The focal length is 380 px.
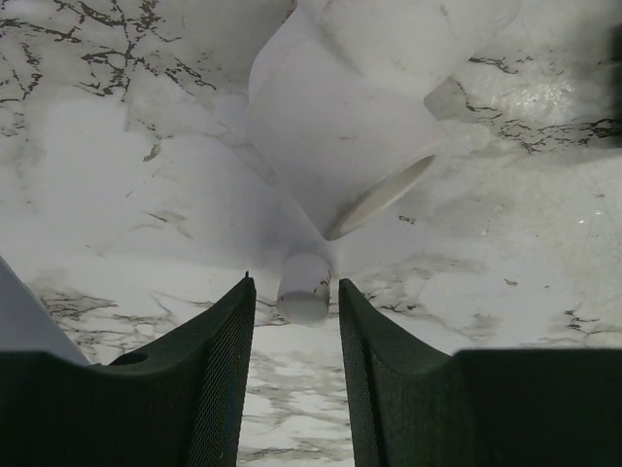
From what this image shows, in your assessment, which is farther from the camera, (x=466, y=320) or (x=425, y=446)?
(x=466, y=320)

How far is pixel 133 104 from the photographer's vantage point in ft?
0.388

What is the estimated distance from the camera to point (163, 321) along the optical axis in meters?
0.188

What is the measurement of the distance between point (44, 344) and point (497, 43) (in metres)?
0.281

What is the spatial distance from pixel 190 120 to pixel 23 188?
0.077 meters

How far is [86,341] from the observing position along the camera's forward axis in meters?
0.205

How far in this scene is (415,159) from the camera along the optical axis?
69mm

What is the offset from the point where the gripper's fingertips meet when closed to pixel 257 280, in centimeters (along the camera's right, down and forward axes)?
(-1.8, -0.1, 1.4)

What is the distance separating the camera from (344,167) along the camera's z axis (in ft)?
0.224

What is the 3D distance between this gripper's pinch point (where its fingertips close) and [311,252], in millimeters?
14

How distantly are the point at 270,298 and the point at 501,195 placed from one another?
0.333 ft

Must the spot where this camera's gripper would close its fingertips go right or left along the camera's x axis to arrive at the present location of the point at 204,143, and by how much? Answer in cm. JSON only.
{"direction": "left", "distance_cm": 2.9}

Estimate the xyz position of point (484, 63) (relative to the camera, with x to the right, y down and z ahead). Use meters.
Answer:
(0.046, -0.047, 0.102)

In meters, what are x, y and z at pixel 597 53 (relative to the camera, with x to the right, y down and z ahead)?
(0.074, -0.048, 0.099)

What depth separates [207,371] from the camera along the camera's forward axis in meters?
0.079

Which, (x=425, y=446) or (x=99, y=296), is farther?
(x=99, y=296)

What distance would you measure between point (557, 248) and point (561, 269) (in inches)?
0.47

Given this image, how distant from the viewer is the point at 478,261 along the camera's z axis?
0.146 m

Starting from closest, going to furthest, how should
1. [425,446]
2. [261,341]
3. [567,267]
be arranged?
[425,446] < [567,267] < [261,341]

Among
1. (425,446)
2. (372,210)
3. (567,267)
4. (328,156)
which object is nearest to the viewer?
(425,446)

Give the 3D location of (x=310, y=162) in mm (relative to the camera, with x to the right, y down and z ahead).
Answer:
(-1, -14, 71)

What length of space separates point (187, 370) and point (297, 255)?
86 millimetres

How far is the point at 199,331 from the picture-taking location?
0.092m

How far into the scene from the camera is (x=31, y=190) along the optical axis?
14.3 cm

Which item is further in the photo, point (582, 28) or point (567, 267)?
point (567, 267)

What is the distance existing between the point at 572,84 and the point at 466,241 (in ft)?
0.195

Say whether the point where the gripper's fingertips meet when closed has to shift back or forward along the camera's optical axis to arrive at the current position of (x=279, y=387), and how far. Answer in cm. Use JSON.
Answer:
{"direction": "forward", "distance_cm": 6.9}
